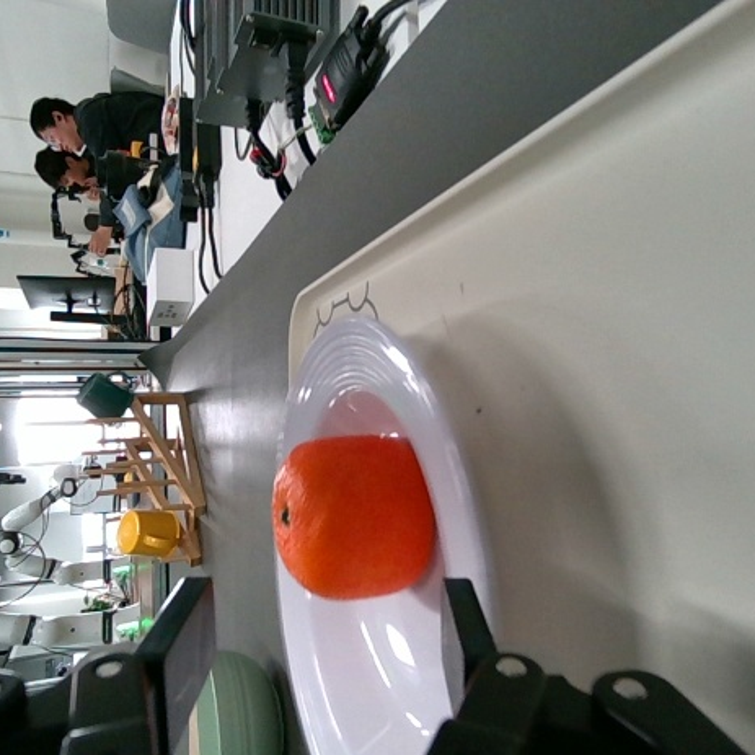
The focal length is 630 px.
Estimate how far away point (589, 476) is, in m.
0.183
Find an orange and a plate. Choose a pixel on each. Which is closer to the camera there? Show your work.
Orange: at (354, 512), depth ≈ 23.9 cm
Plate: at (336, 384), depth ≈ 30.4 cm
Comparison: 23.9 < 30.4
Closer to the camera: orange
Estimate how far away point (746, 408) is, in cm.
13.8
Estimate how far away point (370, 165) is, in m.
0.336
